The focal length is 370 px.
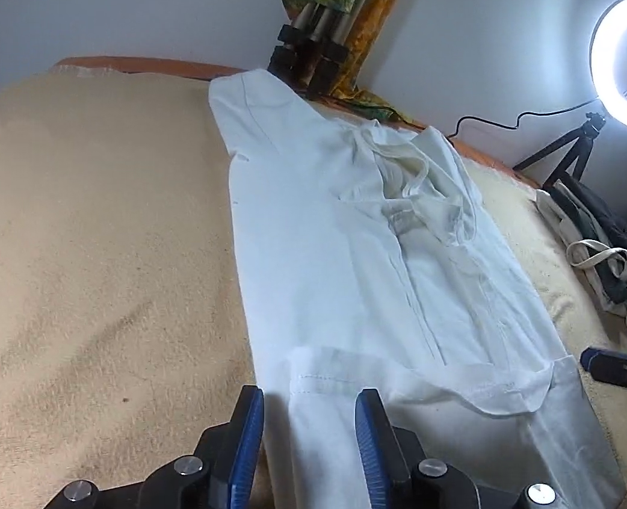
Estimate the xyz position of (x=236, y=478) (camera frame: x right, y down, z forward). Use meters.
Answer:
(-0.017, 0.049, 0.069)

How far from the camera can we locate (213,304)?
0.157m

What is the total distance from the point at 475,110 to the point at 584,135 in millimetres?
221

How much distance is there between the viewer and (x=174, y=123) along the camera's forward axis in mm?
251

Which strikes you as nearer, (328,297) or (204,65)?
(328,297)

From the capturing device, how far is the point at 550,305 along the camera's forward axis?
281 millimetres

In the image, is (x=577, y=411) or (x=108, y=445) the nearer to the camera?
(x=108, y=445)

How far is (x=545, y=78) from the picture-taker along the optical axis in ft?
1.499

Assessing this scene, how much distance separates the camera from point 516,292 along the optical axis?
0.255 m

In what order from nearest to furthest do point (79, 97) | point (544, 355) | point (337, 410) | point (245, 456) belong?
point (245, 456) → point (337, 410) → point (544, 355) → point (79, 97)

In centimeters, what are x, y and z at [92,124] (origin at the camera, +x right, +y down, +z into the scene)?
(-15.7, -9.9, 22.0)

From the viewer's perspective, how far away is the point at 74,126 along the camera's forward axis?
0.695ft

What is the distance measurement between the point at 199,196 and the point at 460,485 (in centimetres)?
19.0

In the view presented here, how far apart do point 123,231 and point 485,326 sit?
213mm

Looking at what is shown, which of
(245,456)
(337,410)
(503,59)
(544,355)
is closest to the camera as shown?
(245,456)

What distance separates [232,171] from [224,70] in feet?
0.804

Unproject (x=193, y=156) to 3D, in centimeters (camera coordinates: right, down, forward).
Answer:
(-7.8, -6.6, 22.9)

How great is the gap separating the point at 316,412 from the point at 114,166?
181 millimetres

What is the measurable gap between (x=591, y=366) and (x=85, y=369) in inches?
11.05

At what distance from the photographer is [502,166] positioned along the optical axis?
56.5 centimetres

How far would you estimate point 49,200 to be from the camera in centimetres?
16.1

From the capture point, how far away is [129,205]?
0.179 metres

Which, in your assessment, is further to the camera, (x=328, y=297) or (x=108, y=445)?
(x=328, y=297)
